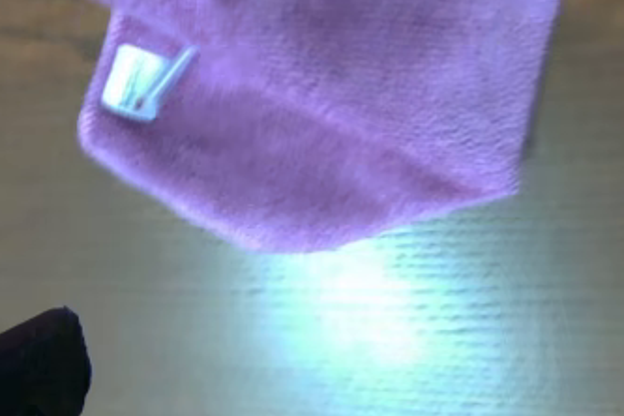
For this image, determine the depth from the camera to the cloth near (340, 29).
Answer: The distance from the camera to the cloth is 5.9 inches.
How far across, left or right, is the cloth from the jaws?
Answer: The left-right offset of the cloth with respect to the end effector is 0.4 inches left.
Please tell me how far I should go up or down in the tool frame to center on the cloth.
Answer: In the gripper's frame, the cloth sits relative to its pointing line, up or down, at 1.3 inches up.
